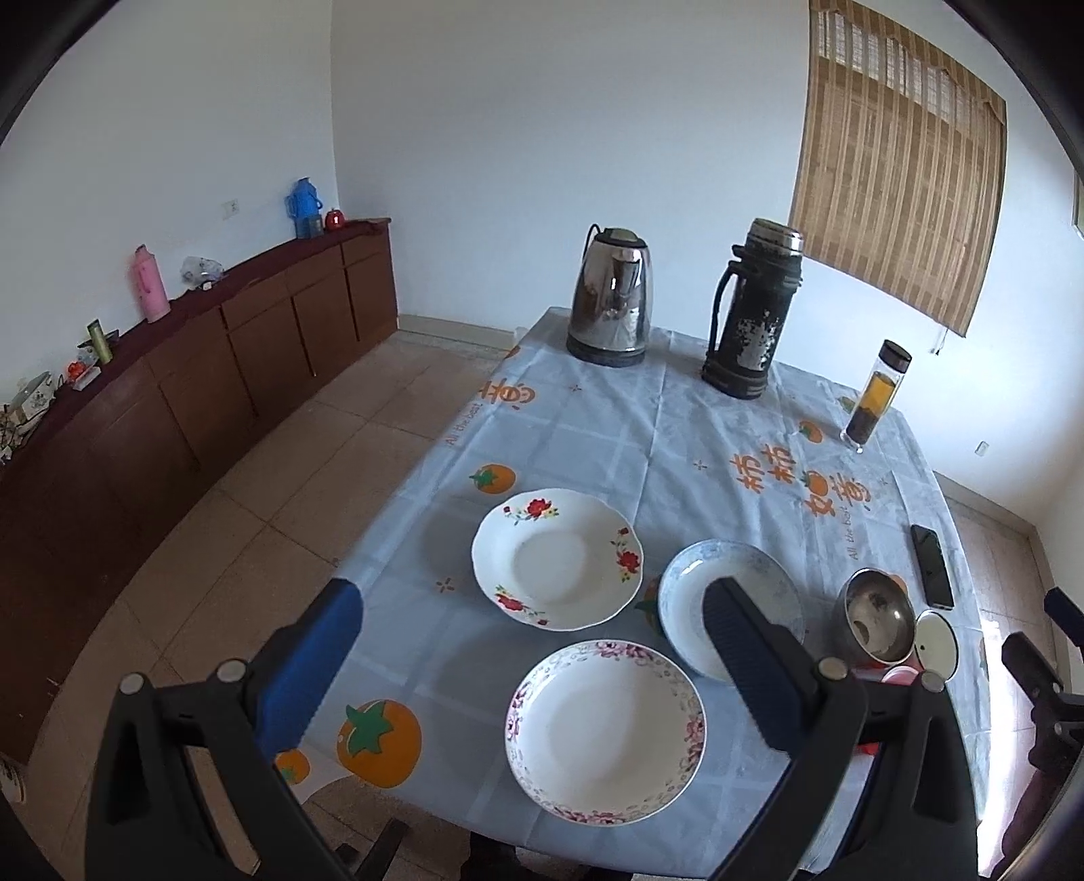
I'm about to grab the red-flowered plate at 559,558. How wide is it? A rough figure will do. It measures about 0.18 meters.
Range to the pink-flowered plate at 603,726? A rough figure will do. About 0.31 meters.
Estimate the camera's range to the steel bowl. A rough figure will do. Close to 0.36 meters.
depth of the red-flowered plate at 559,558
A rough figure will do. 0.45 meters, roughly.
The pink-flowered plate at 603,726 to the red-flowered plate at 559,558, how far? A rough figure will do. It comes to 0.19 meters.
